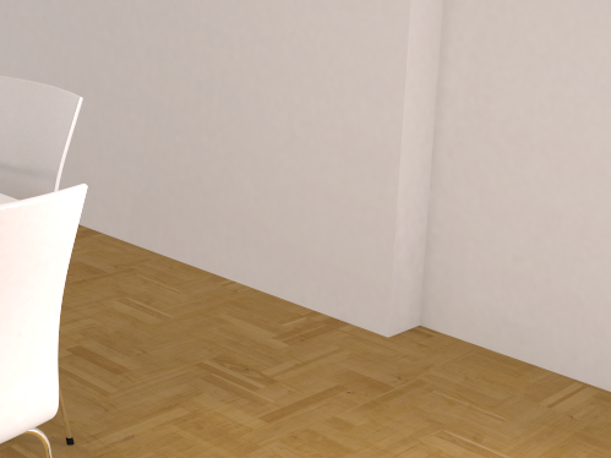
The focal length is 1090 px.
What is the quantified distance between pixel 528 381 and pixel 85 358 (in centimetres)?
141

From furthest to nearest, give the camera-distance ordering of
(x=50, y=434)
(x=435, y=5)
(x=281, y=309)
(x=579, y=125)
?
(x=281, y=309) → (x=435, y=5) → (x=579, y=125) → (x=50, y=434)

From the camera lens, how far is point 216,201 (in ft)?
14.2

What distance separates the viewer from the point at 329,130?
12.6 feet

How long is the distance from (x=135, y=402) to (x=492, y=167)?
1.37 metres

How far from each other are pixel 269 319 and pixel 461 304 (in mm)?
685

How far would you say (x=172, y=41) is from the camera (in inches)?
171

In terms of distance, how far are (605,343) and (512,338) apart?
1.14 ft

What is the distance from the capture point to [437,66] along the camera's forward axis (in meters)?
3.69

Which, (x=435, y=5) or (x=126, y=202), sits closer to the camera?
(x=435, y=5)

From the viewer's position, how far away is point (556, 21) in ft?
11.0

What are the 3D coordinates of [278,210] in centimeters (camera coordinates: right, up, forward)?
(-10, 7, 409)

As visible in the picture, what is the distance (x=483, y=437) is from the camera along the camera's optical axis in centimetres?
312

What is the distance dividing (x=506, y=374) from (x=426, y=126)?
868 mm

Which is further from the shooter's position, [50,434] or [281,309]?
[281,309]

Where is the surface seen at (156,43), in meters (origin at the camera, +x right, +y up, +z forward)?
(-0.61, 0.76, 4.42)

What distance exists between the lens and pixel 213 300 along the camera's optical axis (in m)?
4.10

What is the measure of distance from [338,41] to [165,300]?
1.16 meters

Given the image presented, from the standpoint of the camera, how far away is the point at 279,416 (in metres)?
3.19

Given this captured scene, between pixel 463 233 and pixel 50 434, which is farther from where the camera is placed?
pixel 463 233

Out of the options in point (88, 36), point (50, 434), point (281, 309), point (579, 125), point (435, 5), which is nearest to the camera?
point (50, 434)

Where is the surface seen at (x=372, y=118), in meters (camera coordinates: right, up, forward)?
(0.23, 0.38, 3.70)

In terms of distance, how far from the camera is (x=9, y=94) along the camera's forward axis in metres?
3.03
